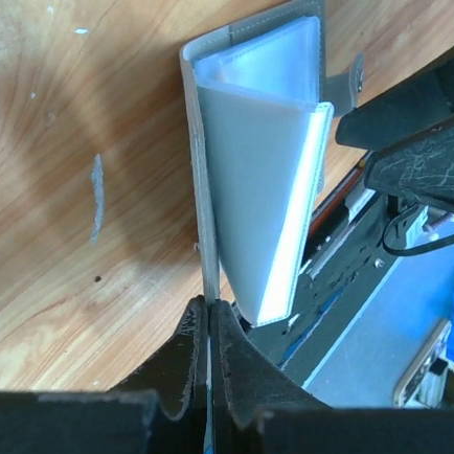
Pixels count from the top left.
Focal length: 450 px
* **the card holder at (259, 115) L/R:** right
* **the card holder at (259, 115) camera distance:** 143 mm
